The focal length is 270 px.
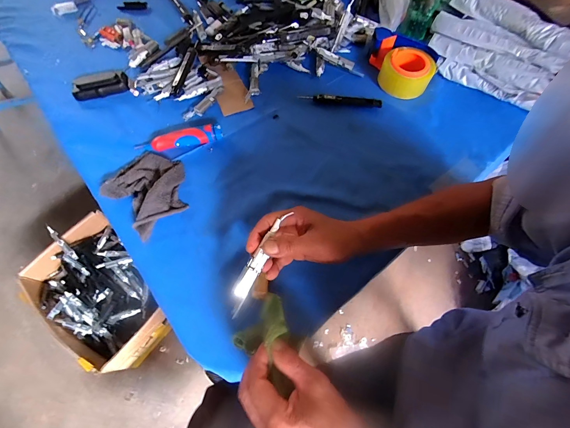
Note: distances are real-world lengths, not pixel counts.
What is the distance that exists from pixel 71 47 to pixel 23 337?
0.966 meters

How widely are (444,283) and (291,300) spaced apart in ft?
2.886

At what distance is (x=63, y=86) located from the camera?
0.582m

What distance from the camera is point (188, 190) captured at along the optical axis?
1.546 feet

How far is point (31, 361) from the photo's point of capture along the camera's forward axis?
910 millimetres

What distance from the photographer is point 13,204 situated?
1.083m

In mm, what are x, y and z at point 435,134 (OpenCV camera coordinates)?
(298, -156, 538)

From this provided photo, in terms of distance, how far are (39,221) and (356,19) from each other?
1348 mm

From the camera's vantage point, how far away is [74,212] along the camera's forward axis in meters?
1.180

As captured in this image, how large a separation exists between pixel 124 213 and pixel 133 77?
1.076 feet

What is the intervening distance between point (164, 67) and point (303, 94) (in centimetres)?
31.1

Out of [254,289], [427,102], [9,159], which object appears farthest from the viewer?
[9,159]

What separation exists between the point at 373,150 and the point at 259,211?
0.245m

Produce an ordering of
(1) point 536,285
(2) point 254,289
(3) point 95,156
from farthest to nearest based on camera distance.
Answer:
(3) point 95,156 → (2) point 254,289 → (1) point 536,285

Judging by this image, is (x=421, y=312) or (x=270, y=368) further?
(x=421, y=312)

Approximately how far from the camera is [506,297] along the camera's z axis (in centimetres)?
91.0

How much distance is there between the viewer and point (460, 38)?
1.843 ft

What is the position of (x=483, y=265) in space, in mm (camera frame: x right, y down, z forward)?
(745, 194, 1022)

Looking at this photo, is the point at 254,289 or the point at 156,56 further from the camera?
the point at 156,56

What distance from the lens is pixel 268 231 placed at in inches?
13.41

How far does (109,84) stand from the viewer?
568 mm

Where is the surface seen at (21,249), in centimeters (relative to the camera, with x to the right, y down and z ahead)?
(-104.7, 14.2, 107.9)

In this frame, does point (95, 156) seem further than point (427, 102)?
No
